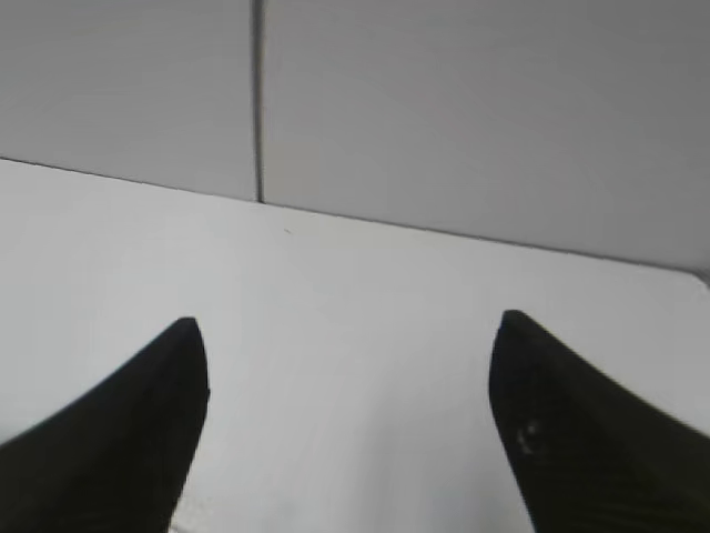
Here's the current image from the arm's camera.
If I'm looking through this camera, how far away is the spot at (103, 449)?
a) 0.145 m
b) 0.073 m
b
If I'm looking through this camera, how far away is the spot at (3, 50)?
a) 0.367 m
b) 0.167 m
a
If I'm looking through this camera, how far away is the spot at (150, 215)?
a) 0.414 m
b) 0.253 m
a
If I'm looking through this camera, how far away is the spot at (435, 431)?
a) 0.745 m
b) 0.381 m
b
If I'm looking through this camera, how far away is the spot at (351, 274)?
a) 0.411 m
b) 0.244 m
a
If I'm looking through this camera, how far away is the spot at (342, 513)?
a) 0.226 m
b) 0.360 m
b
